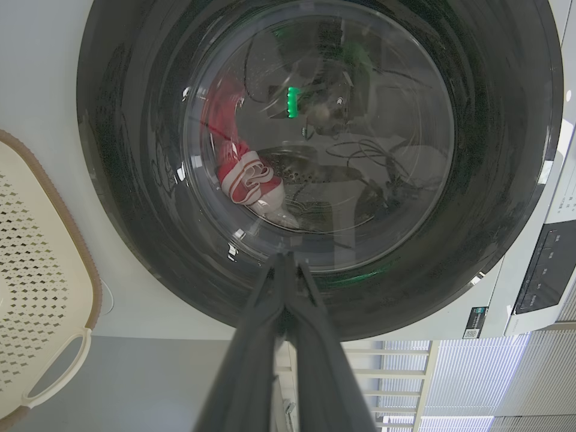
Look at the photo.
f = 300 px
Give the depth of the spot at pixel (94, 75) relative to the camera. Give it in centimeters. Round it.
Its depth is about 26 cm.
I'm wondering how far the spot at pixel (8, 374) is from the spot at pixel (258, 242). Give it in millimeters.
Looks like 324 mm.
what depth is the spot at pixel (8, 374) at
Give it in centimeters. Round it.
Maybe 33 cm.
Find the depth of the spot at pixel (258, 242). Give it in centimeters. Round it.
About 38 cm from the camera.
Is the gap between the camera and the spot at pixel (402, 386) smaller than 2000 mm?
Yes.
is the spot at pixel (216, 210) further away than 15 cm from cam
Yes.
